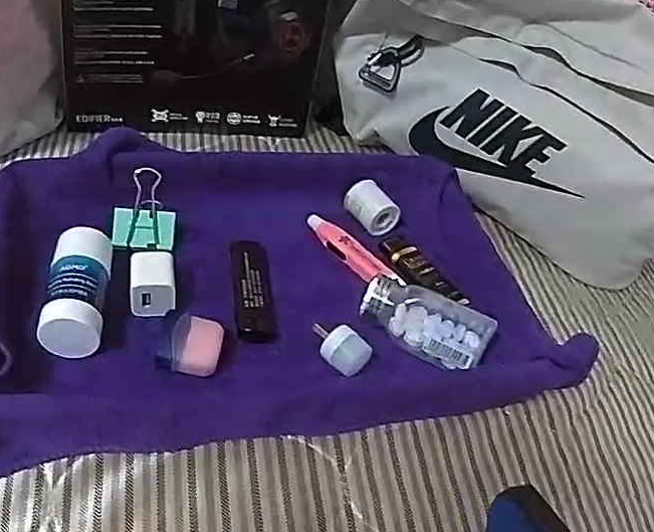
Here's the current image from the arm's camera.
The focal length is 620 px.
**How much more remote from the camera is the grey Nike bag at 572,139 than pixel 373,360? A rough figure will do. Write numbers in words.**
six centimetres

**Find the depth of the green binder clip at 145,224. A rough figure will do. Write numbers in words.**
forty centimetres

**Please report the distance between the lens and the black stick at 252,292. A rough figure will do. Write numbers in words.**
thirty-eight centimetres

**Is the white charger at 152,282 less than 20 centimetres away from where the picture was taken? (Y/N)**
N

**I want to know how far the pink pen at 346,246 is from the camera. A rough figure will do. Write numbers in words.**
forty-two centimetres

**From where this photo was taken, how far away is the black headset box at 200,3? A rough figure will do. Write numbers in words.**
forty-four centimetres

**Tell me the distance from the viewpoint to the small white cap at 346,347. A rough figure will do. Write numbers in words.**
thirty-five centimetres

**Distance from camera to pixel 637,394 minus distance to pixel 62,307: what is it? A rough figure will do. Write numbers in words.**
nine centimetres

